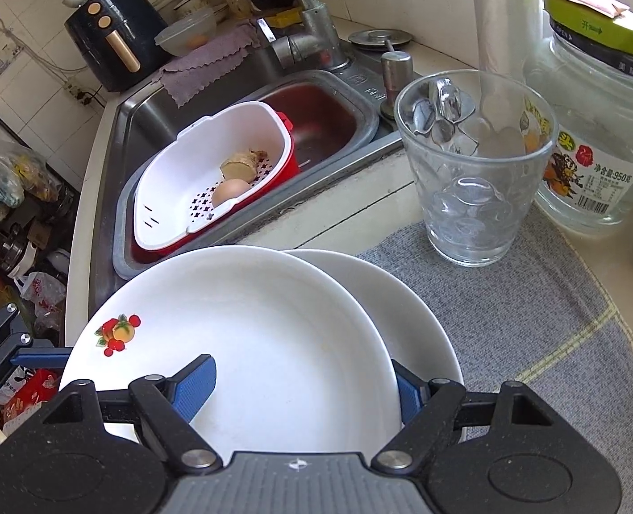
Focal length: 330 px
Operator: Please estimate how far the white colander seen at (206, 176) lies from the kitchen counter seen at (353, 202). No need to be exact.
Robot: Approx. 281 millimetres
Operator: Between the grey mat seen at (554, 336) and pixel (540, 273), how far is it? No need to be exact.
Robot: Approx. 42 millimetres
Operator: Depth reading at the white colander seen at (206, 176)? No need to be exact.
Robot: Approx. 451 millimetres
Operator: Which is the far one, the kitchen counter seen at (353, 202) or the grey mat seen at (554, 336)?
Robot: The kitchen counter
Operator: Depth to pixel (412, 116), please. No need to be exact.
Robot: Approx. 156 millimetres
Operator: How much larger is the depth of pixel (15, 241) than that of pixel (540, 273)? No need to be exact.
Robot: Approx. 1062 millimetres
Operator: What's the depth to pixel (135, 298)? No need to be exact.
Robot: Approx. 158 millimetres
